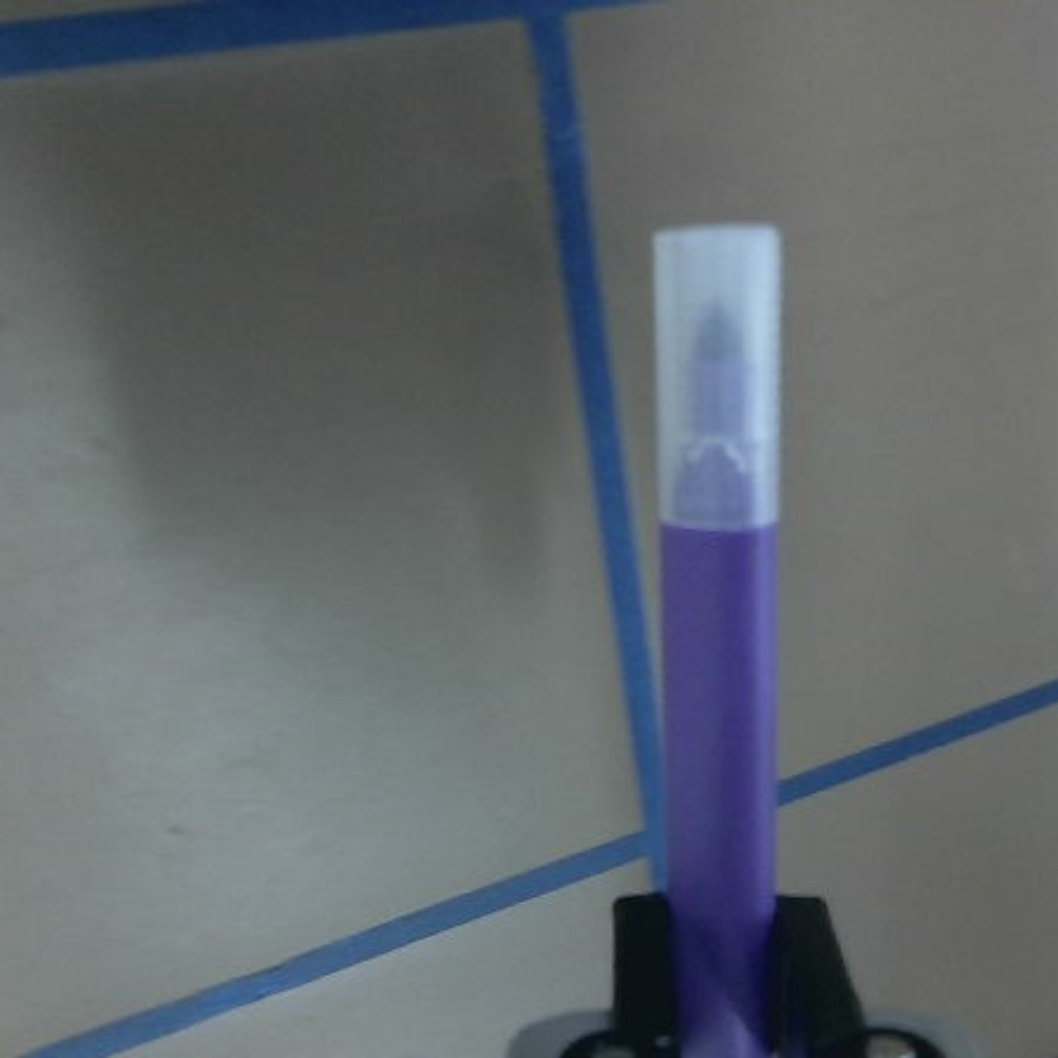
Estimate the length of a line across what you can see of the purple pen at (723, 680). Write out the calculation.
Actual size ≈ 1.5 cm
Opposite edges: (664, 680), (775, 680)
Apparent size = 775 − 664 = 111 px
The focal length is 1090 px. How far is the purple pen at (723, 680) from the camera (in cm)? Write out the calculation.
Depth = focal length × actual size / apparent size = 1090 × 1.5 / 111 = 14.7 cm
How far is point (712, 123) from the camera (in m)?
0.277
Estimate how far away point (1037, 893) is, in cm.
42.1
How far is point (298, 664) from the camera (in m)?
0.282
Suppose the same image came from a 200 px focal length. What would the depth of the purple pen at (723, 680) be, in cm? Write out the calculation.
Depth = focal length × actual size / apparent size = 200 × 1.5 / 111 = 2.7 cm
